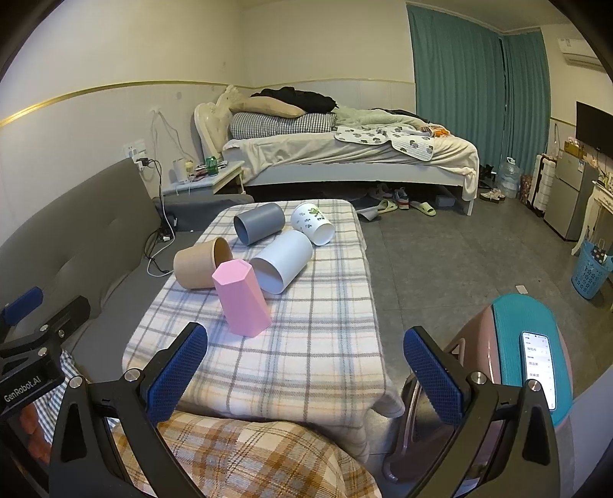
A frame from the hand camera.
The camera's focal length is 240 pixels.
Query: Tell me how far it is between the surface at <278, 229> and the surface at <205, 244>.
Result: That's roughly 19.5 cm.
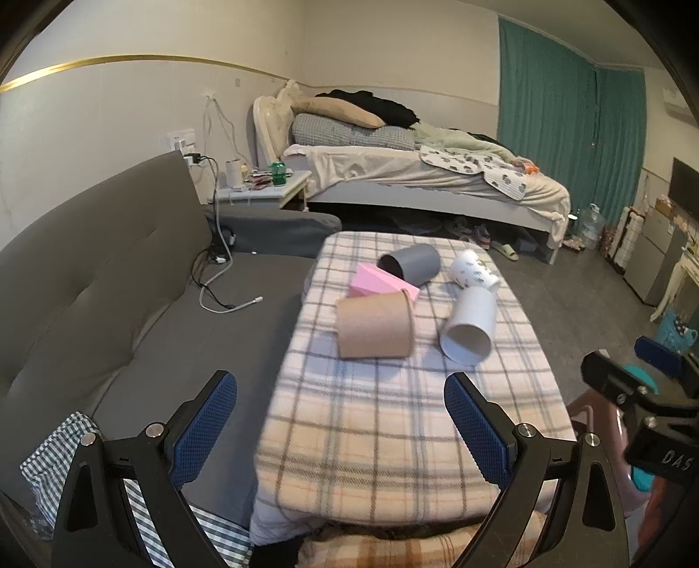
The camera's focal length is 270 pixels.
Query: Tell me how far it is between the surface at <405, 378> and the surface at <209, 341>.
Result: That's roughly 52.0 cm.
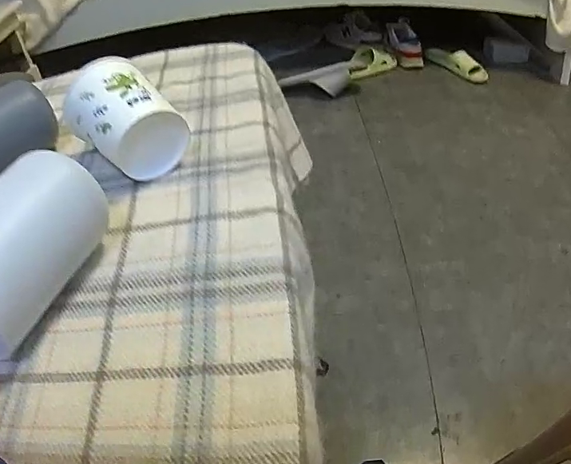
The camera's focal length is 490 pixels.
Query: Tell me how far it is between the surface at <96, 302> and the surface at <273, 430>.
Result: That's roughly 12.1 cm.
